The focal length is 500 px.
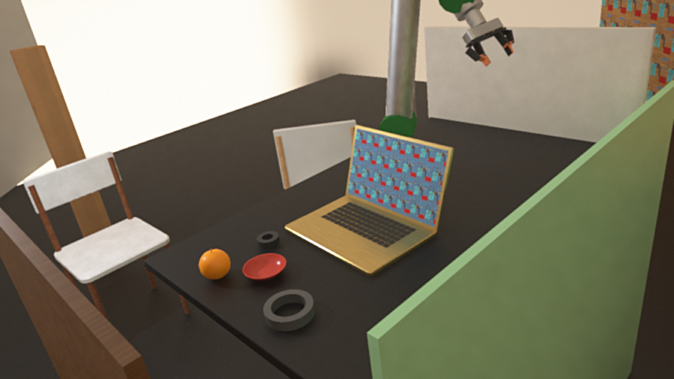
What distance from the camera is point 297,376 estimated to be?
922 millimetres

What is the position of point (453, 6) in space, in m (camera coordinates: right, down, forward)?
(0.318, -0.497, 1.357)

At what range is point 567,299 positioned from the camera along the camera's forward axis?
1.19m

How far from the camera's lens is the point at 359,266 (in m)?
1.19

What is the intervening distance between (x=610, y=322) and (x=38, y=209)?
242.7cm

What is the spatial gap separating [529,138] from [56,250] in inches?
87.97

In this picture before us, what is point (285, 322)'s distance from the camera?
1.02 metres

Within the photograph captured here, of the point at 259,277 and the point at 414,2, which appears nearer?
the point at 259,277

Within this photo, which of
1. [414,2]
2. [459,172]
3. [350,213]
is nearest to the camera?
[414,2]

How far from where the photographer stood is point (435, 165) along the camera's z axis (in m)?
1.27

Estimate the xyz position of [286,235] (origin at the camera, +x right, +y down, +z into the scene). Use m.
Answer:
(-0.141, 0.128, 1.385)

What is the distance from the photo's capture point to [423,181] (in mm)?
1305

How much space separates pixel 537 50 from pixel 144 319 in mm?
2273

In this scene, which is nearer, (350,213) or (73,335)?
(73,335)

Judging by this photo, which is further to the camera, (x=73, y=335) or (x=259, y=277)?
(x=259, y=277)

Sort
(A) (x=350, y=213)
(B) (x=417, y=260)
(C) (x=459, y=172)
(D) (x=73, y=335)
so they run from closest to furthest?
(D) (x=73, y=335) < (B) (x=417, y=260) < (A) (x=350, y=213) < (C) (x=459, y=172)

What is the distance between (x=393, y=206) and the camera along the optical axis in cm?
139.0

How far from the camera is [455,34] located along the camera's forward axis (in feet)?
6.28

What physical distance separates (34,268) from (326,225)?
0.78 m

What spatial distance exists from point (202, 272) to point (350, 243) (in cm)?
37.4

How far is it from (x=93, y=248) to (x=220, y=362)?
0.85m

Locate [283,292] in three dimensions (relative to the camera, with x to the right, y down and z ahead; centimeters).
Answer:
(-11.8, 22.8, 111.2)

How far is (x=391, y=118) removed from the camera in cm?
145.7
